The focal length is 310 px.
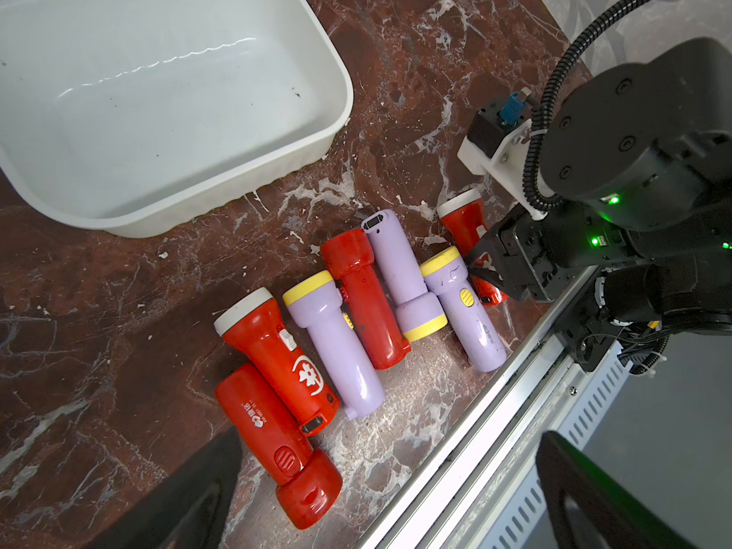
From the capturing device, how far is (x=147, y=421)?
0.253 metres

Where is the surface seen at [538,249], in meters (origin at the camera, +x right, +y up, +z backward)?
(0.137, 0.019, -0.234)

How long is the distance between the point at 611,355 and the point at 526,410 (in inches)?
5.74

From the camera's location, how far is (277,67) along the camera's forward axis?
1.082 ft

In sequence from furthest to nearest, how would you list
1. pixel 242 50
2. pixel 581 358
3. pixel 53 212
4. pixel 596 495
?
pixel 581 358
pixel 242 50
pixel 53 212
pixel 596 495

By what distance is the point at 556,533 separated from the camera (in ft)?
0.266

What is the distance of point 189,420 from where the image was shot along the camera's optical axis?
26.0 centimetres

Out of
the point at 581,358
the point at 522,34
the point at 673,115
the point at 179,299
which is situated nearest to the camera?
the point at 673,115

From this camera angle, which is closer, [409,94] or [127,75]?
[127,75]

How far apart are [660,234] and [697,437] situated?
419mm

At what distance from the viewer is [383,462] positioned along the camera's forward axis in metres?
0.289

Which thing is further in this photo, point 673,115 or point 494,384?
point 494,384

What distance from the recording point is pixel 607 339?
363 millimetres

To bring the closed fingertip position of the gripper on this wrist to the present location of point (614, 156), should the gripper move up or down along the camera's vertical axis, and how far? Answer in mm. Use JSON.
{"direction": "up", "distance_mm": 99}

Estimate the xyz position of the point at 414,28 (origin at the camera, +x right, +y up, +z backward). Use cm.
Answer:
(6.4, 29.6, -39.0)

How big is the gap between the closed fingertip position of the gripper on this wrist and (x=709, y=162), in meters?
0.164

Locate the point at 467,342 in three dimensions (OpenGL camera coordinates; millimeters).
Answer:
(103, -64, -302)

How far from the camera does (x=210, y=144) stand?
300mm

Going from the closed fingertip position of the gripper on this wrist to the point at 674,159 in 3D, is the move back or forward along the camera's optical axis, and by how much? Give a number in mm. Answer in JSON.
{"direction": "forward", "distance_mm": 23}

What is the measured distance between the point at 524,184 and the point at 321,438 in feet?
0.851

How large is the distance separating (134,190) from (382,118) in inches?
9.92

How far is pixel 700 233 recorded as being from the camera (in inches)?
6.05

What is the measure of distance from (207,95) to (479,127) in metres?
0.257

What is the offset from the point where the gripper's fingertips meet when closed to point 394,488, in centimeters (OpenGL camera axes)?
(2.0, -13.8, -19.2)

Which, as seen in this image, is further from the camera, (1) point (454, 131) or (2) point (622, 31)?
(2) point (622, 31)

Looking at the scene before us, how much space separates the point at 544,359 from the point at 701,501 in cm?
28.8

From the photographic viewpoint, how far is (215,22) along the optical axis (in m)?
0.299
